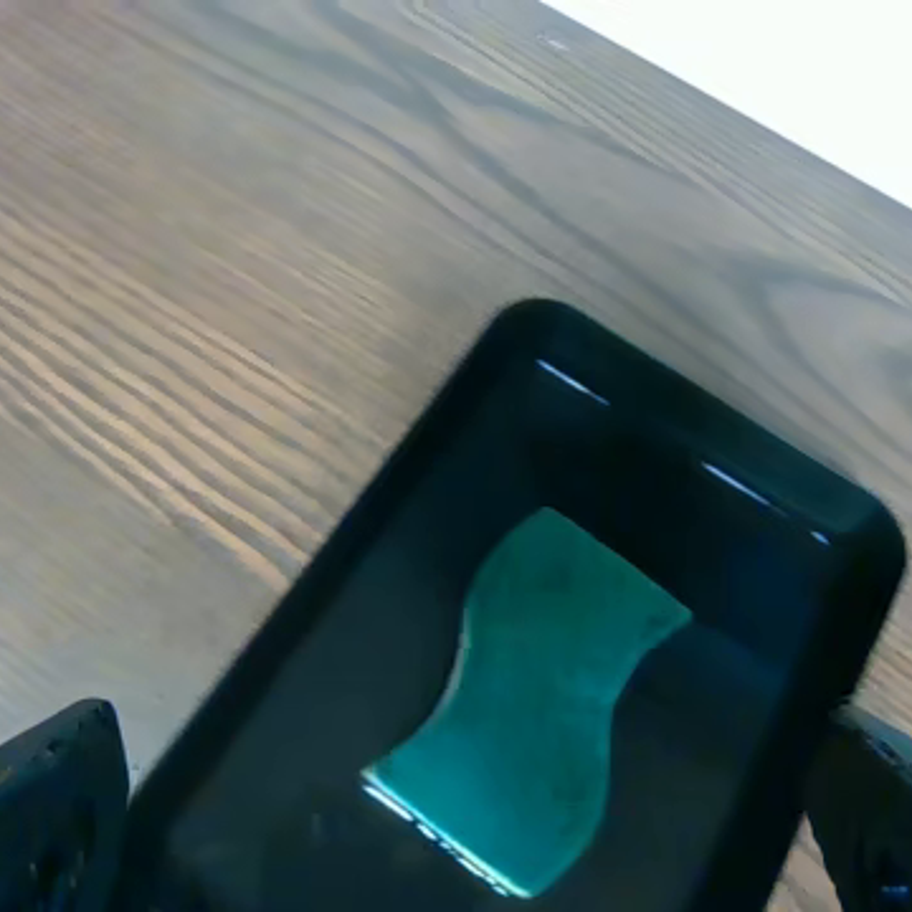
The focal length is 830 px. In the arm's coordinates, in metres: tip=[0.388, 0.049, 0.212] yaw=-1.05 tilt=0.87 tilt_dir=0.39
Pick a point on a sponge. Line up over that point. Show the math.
Sponge: at (495, 776)
Where the gripper would land: (378, 787)
Offset right in the picture ≈ 0.038 m
Offset up in the picture ≈ 0.004 m
Picture right, in the arm's axes = (cos(yaw), sin(yaw)) = (cos(-1.05), sin(-1.05)) = (0.498, -0.867)
Picture up, in the arm's axes = (-sin(yaw), cos(yaw)) = (0.867, 0.498)
Move = offset right × picture right + offset up × picture up = 0.038 × (0.498, -0.867) + 0.004 × (0.867, 0.498) = (0.022, -0.031) m
Goal = tip + move = (0.388, 0.049) + (0.022, -0.031) = (0.410, 0.018) m
Length of the move = √(0.022² + (-0.031)²) = 0.038 m
Lined up already (within 0.02 m)? 0.038 ≥ 0.02, so no
